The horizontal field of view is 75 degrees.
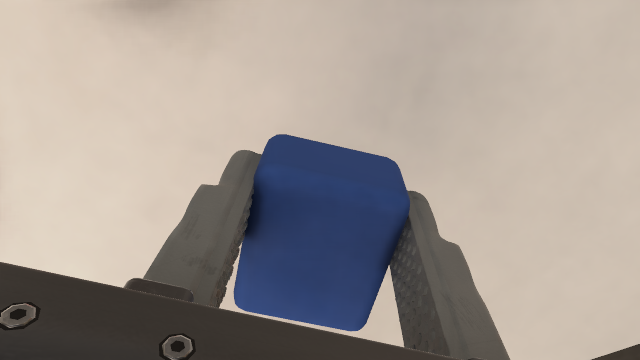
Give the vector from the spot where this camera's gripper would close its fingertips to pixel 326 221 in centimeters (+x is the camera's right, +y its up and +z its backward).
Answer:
(0.0, -0.7, 2.5)

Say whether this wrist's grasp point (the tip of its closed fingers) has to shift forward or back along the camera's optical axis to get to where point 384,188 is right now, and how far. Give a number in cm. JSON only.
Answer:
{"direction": "back", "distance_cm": 2.5}

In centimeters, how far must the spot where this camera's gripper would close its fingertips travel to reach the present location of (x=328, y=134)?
8.5

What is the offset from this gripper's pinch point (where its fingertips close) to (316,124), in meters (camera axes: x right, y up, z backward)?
(-0.004, 0.036, -0.077)

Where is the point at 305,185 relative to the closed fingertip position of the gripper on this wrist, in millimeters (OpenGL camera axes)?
(-7, 4, 29)

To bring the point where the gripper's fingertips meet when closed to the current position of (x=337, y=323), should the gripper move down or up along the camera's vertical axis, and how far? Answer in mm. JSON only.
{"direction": "down", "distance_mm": 45}

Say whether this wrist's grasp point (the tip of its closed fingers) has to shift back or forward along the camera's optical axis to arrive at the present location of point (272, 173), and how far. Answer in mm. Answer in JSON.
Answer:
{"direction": "back", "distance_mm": 29}

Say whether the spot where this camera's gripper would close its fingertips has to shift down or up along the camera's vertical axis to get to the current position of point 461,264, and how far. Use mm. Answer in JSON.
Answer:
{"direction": "down", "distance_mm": 18}

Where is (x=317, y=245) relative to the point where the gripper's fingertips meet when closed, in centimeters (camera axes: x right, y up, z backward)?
(-0.3, -1.5, 2.1)

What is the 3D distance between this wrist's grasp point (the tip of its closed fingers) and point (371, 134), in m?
0.089

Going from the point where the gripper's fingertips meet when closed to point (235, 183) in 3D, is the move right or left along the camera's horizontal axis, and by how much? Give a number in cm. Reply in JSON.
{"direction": "left", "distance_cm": 2.7}

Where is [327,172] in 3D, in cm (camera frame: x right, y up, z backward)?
(0.2, 0.2, -12.8)

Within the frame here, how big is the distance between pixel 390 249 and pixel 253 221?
4.4 cm

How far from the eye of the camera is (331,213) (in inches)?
4.98

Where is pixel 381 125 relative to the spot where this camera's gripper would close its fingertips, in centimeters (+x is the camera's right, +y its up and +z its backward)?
(3.1, 3.5, -7.6)

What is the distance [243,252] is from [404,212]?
0.054 m

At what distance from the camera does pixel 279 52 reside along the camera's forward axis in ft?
0.697

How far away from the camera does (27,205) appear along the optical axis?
0.258 m

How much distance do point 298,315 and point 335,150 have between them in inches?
2.33

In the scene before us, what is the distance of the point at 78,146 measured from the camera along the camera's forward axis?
0.239 m
